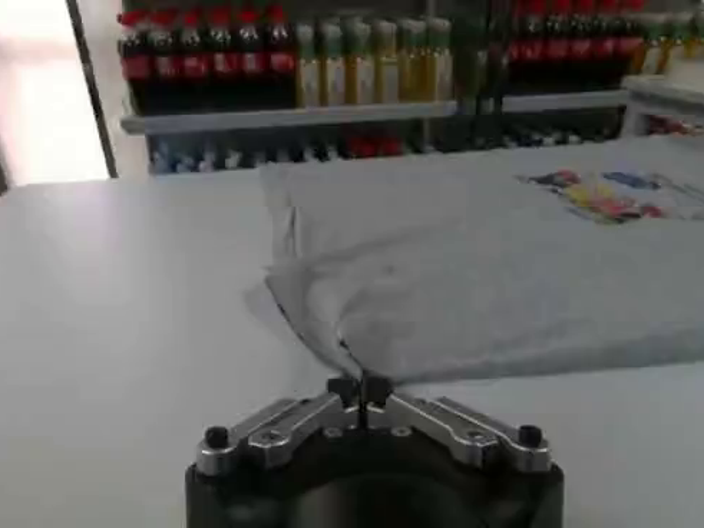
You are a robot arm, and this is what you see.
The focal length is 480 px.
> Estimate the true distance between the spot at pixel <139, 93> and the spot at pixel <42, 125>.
82.2 centimetres
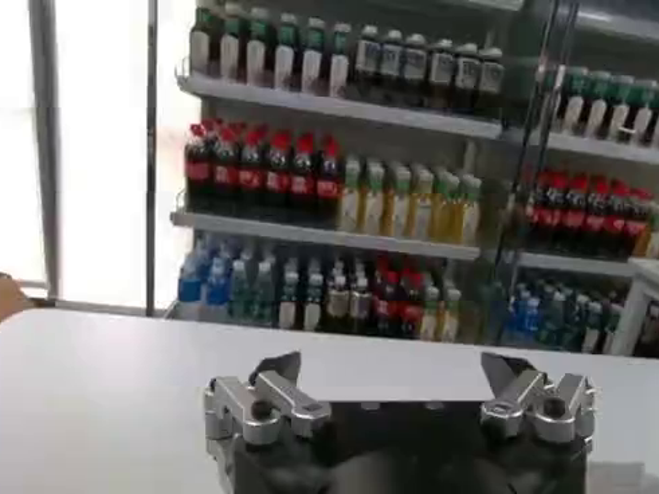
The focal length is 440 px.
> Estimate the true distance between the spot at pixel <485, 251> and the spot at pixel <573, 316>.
40.6 centimetres
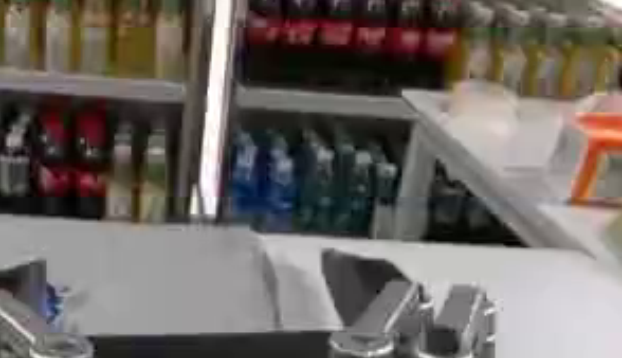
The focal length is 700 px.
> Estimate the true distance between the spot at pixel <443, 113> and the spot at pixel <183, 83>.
49.3 centimetres
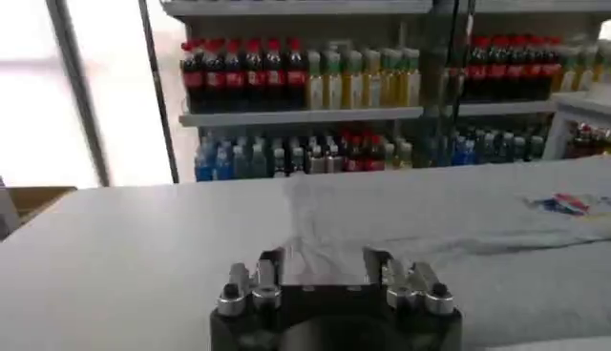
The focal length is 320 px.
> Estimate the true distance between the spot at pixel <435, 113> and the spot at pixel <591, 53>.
66.1 centimetres
